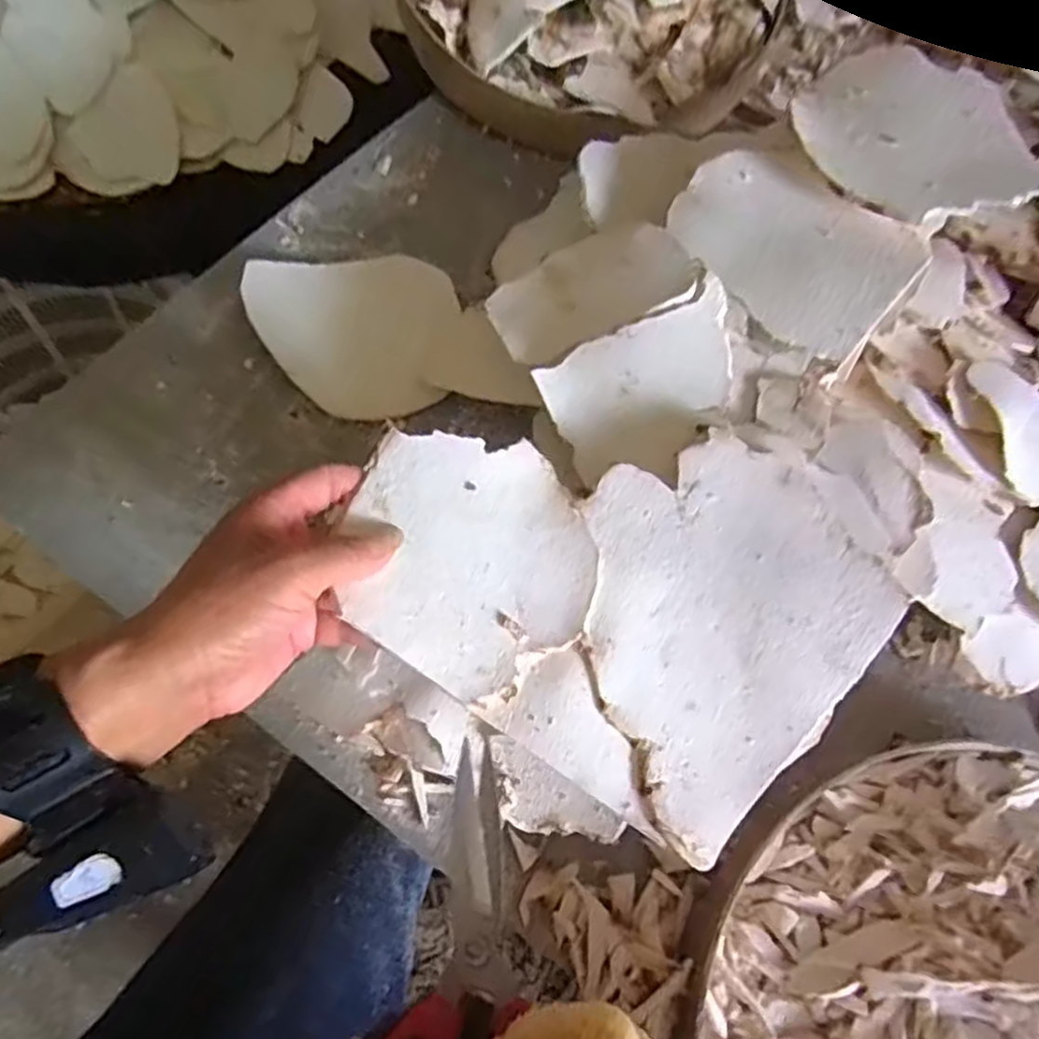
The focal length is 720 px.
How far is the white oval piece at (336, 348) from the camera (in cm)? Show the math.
Edges: (244, 310), (460, 310)
Actual size ~ 14.1 cm
Apparent size = 460 - 244 = 216 px
Distance = focal length * actual size / apparent size = 720 * 14.1 / 216 = 47.0 cm
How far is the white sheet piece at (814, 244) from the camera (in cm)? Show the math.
Edges: (674, 199), (891, 309)
Actual size ~ 14.3 cm
Apparent size = sqrt((891 - 674)**2 + (309 - 199)**2) = 243 px
Distance = focal length * actual size / apparent size = 720 * 14.3 / 243 = 42.4 cm
